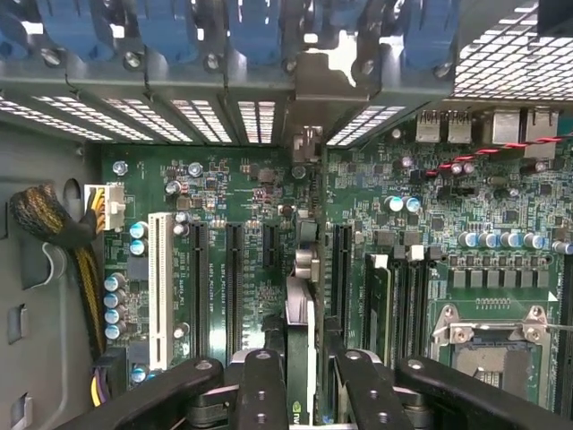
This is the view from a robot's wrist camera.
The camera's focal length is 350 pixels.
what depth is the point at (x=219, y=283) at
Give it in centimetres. 20.2
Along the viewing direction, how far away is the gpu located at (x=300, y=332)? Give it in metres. 0.131
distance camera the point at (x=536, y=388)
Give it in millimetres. 217
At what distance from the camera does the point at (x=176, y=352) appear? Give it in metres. 0.201
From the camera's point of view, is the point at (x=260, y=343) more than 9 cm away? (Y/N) Y
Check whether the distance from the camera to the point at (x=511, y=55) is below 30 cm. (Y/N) Y
